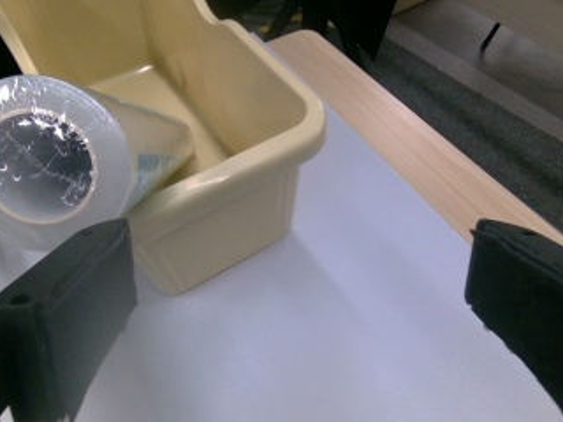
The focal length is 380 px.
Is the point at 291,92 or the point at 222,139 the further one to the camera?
the point at 222,139

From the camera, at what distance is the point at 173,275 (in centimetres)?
30.0

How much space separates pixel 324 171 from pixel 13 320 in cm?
37.8

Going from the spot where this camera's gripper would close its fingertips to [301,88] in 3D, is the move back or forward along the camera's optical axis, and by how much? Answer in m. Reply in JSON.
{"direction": "forward", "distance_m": 0.147}

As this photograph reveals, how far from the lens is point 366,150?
43.5 centimetres

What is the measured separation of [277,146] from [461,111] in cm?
144.6

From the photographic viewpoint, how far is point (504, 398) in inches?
11.66

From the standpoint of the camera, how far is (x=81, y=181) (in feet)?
0.415

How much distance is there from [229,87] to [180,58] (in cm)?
14.3

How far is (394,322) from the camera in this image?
329mm

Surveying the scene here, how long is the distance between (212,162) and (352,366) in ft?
0.839

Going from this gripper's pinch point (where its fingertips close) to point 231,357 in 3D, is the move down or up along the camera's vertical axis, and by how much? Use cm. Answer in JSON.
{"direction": "down", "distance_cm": 11.2}

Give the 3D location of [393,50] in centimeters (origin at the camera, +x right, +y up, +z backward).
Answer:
(48.1, 69.6, -166.6)

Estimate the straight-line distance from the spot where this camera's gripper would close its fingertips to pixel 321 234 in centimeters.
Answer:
26.6

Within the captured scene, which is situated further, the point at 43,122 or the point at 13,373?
the point at 43,122

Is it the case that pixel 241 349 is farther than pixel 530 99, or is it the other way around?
pixel 530 99

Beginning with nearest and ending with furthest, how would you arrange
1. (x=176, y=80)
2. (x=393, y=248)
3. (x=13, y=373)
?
(x=13, y=373), (x=393, y=248), (x=176, y=80)

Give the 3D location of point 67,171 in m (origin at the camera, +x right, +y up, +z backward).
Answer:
(-0.072, 0.013, -0.125)

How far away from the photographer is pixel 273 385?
0.300 meters

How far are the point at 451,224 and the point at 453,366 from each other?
15.2cm

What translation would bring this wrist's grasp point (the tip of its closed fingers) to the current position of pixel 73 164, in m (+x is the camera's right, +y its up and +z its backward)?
(-0.074, 0.024, -0.012)

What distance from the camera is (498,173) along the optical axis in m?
1.306

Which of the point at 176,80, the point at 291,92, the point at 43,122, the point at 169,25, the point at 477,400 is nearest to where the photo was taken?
the point at 43,122

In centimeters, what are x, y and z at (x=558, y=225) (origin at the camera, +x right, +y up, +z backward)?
(84.4, -4.6, -119.1)

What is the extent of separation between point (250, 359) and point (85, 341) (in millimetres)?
260

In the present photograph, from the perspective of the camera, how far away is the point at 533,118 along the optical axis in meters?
1.435

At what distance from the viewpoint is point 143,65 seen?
51.7 centimetres
